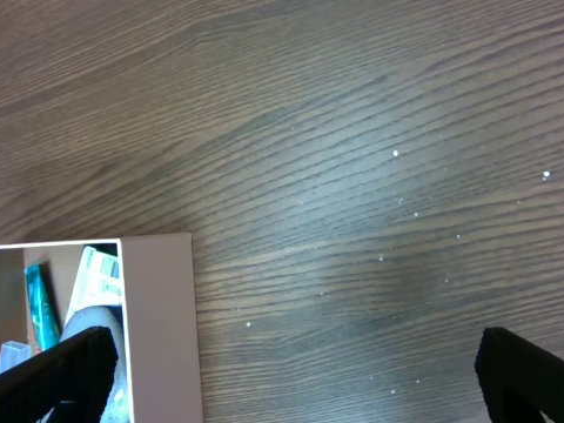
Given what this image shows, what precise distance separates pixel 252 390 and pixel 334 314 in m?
0.10

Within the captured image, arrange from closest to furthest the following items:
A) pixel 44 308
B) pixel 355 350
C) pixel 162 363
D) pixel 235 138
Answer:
1. pixel 162 363
2. pixel 355 350
3. pixel 235 138
4. pixel 44 308

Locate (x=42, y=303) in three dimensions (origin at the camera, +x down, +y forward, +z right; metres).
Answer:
(0.087, 0.364, -0.226)

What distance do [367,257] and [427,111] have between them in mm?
129

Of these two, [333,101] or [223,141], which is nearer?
[333,101]

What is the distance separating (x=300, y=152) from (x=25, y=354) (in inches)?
12.84

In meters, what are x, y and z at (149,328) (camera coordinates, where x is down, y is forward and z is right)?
(0.085, 0.278, -0.096)

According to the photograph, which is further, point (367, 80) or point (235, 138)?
point (235, 138)

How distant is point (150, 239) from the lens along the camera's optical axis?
28.7 centimetres

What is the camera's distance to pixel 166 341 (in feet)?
0.97

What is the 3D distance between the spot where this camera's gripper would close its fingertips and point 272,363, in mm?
255

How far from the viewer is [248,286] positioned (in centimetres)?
33.6

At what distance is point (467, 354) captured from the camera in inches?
11.67

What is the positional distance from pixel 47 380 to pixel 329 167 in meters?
0.27

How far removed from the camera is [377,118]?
0.31 metres

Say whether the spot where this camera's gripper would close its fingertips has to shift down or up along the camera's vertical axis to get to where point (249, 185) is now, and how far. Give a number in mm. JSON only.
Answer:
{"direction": "up", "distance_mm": 58}

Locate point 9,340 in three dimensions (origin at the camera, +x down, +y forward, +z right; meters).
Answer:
(0.125, 0.374, -0.265)

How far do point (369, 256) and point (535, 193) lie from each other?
0.446 ft

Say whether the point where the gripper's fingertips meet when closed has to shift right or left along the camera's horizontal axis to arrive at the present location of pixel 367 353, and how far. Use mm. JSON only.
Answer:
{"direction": "right", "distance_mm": 68}

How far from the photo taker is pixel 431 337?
302mm

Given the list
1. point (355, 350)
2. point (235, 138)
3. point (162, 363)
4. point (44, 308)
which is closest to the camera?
point (162, 363)

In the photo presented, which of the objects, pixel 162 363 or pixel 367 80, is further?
pixel 367 80

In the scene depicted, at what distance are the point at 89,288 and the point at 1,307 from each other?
0.11 metres

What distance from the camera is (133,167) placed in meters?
0.36

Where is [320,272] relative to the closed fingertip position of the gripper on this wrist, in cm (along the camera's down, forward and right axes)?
(1.7, 22.8, 3.0)

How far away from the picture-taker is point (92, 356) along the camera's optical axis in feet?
0.28

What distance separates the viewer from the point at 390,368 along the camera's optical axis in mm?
309
